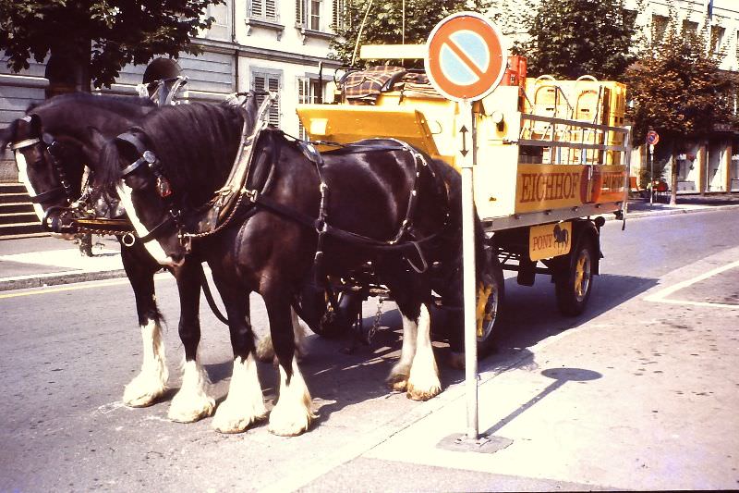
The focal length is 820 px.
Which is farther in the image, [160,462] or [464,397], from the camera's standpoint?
[464,397]

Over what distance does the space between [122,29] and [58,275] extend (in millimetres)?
5206

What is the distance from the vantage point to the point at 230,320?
16.0 feet

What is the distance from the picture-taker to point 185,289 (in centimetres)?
511

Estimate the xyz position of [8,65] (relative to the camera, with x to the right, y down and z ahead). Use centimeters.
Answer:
(-665, -334, 1512)

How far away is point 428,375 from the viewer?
222 inches

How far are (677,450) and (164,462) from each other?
2765mm

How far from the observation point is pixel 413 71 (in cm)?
823

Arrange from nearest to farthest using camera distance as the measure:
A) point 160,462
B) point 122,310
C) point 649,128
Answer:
point 160,462, point 122,310, point 649,128

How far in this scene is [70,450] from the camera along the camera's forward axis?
4574 millimetres

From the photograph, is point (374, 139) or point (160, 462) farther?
point (374, 139)

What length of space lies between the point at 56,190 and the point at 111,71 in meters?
10.7

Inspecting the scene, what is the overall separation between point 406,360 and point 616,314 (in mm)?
3535

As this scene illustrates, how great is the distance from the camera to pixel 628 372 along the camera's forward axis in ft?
20.3

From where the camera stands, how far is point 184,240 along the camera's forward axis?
4.58 metres

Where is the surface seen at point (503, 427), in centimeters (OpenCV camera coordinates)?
(79, 106, 480)

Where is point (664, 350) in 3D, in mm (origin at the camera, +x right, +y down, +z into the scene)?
(2511, 880, 6973)

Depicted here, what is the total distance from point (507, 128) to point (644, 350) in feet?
7.27

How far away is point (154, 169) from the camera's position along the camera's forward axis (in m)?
4.34

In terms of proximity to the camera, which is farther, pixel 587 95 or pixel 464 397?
pixel 587 95

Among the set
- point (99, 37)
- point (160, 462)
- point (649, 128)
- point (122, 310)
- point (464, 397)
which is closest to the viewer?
point (160, 462)

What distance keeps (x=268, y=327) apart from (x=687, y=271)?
7.31 meters

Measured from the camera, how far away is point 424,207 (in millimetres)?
5902
